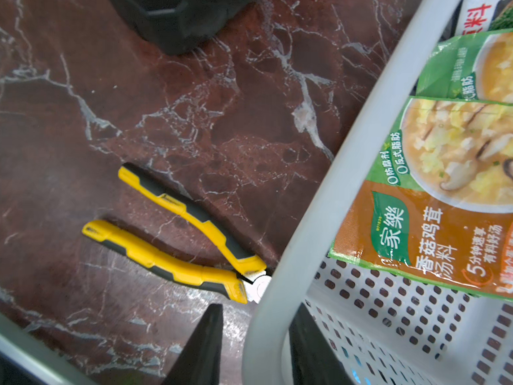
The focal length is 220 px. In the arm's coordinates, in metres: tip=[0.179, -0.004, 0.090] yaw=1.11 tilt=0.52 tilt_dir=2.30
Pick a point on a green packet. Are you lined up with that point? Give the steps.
Green packet: at (458, 219)
Spot straight below the gripper: (254, 311)
Gap right in the picture ≈ 0.143 m
Gap up in the picture ≈ 0.030 m
Picture right, in the arm's axes = (cos(yaw), sin(yaw)) = (cos(1.11), sin(1.11)) = (0.445, 0.896)
Picture up, in the arm's axes = (-sin(yaw), cos(yaw)) = (-0.896, 0.445)
Move = gap right × picture right + gap up × picture up = 0.143 × (0.445, 0.896) + 0.030 × (-0.896, 0.445) = (0.037, 0.141) m
New position = tip + move = (0.179, -0.004) + (0.037, 0.141) = (0.216, 0.137) m
Length of the move = √(0.037² + 0.141²) = 0.146 m
Lined up (within 0.02 m)? 0.146 ≥ 0.02, so no
